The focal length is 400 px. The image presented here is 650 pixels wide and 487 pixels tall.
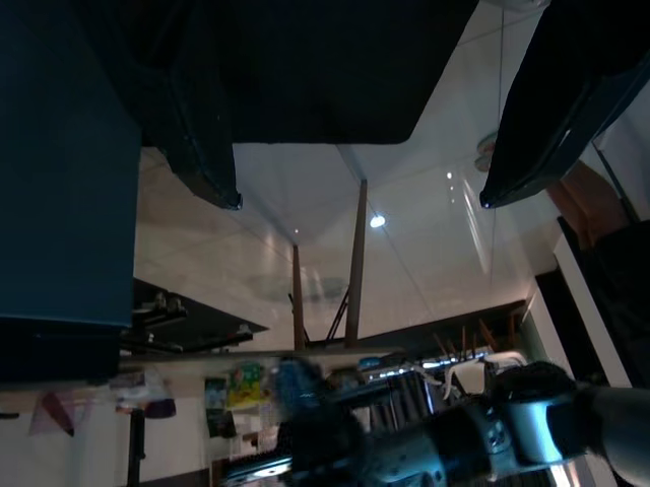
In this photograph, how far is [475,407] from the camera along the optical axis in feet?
1.057

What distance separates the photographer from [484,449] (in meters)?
0.301

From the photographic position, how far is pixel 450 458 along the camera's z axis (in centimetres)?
29.7

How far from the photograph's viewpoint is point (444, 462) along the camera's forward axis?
29.5 cm

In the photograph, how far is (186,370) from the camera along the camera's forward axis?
1.011 metres

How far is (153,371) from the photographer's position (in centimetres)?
97.6

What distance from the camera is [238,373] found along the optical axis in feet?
3.550
